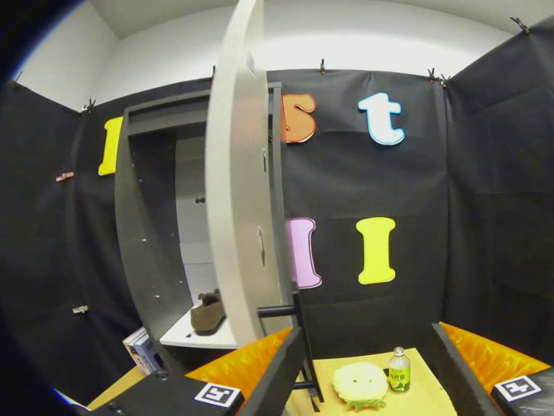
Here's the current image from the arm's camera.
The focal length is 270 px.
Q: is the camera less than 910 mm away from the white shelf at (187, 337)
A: Yep
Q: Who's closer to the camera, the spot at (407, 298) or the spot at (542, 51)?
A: The spot at (542, 51)
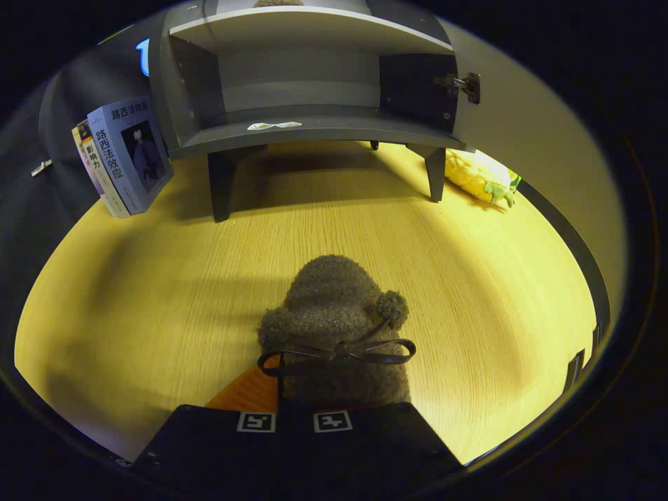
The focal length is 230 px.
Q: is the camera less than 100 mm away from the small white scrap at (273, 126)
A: Nope
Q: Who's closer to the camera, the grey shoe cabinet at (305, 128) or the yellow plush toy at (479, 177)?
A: The grey shoe cabinet
